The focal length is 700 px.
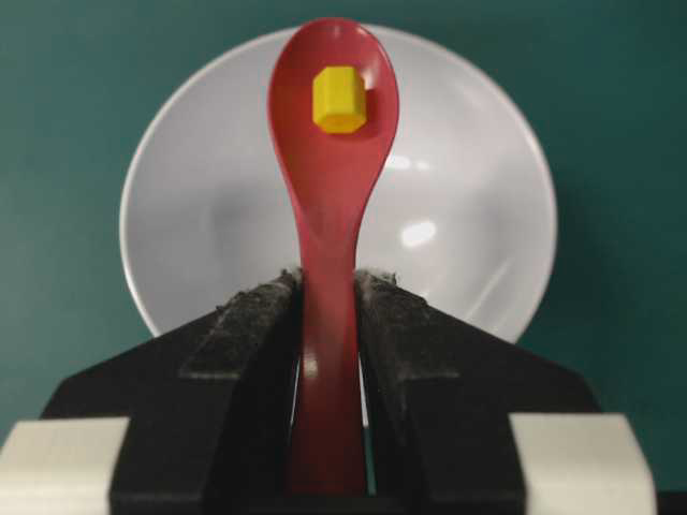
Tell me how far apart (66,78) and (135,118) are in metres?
0.043

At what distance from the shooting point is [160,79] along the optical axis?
342 millimetres

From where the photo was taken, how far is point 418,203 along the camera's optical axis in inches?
11.88

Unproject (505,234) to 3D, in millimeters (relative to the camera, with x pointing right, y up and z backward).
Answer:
(64, 13, -269)

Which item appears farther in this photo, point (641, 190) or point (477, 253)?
point (641, 190)

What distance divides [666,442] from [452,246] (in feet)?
0.382

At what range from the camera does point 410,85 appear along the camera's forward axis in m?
0.284

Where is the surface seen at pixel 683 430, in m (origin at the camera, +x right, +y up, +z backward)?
(0.139, -0.066, -0.282)

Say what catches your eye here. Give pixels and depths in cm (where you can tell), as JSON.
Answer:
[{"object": "yellow hexagonal prism block", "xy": [340, 99]}, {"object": "pink-red soup spoon", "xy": [331, 215], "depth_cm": 16.7}]

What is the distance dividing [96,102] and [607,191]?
0.806 feet

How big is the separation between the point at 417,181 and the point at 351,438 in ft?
0.572

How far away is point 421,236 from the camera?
0.298 metres

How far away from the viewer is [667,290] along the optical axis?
304mm

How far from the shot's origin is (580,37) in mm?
349

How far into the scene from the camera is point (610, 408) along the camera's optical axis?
0.940 feet

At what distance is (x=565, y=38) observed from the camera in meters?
0.349

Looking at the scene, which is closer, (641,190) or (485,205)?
(485,205)
